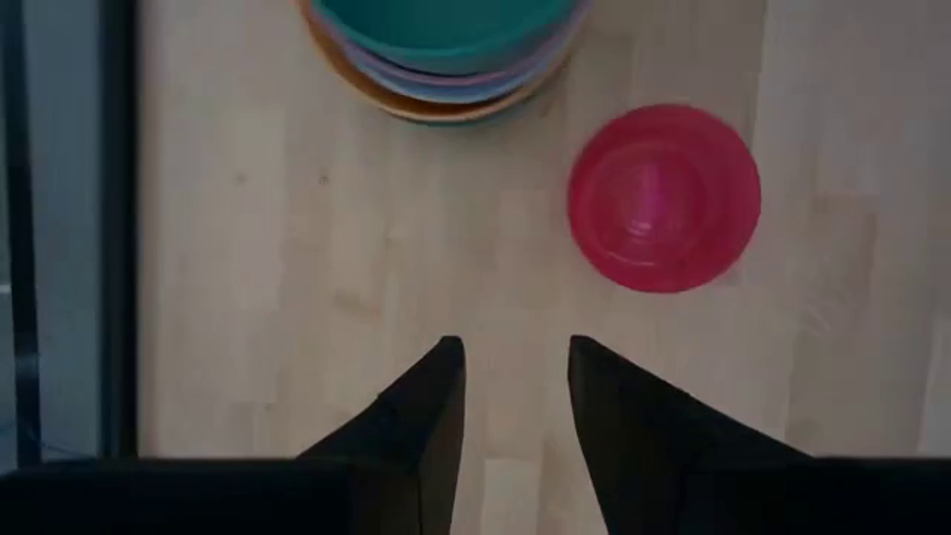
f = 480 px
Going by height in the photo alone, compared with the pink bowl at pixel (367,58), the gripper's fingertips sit lower.
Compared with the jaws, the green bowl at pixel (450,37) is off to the left.
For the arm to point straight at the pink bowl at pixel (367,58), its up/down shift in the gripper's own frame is 7.3 cm up.
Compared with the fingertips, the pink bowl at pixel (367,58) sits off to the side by 6.4 cm to the left.
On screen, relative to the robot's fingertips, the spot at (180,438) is lower.
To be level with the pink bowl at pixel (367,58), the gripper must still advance 15.2 cm.
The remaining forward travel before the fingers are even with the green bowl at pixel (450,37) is 14.6 cm.
